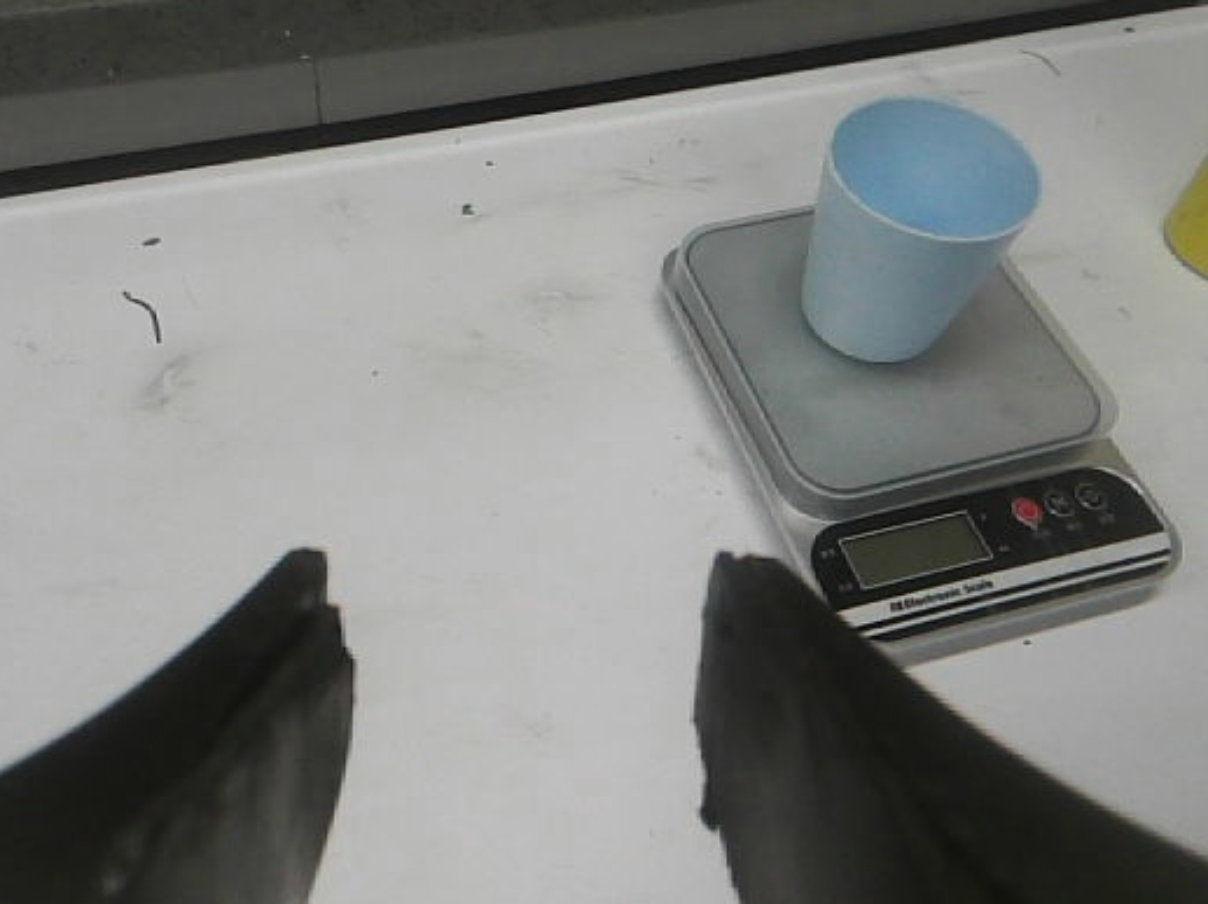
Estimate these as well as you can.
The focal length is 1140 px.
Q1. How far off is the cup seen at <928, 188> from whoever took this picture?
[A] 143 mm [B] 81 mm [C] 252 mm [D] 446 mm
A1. D

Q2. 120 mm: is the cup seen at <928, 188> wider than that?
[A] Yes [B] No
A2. B

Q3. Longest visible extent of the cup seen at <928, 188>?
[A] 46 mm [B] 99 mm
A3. B

